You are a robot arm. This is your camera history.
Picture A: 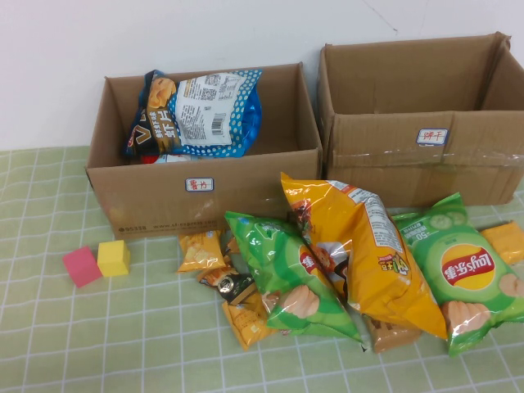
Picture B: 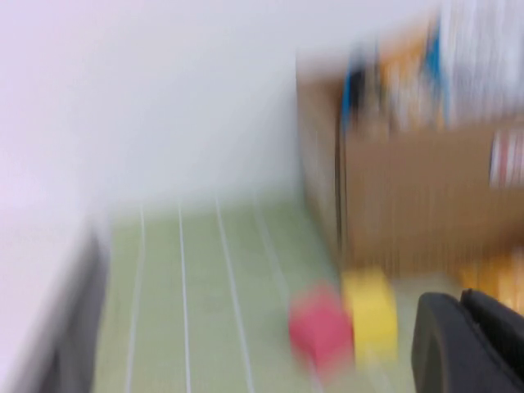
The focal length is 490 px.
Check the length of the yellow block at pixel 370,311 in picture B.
86 mm
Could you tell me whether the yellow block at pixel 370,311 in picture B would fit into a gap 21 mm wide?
No
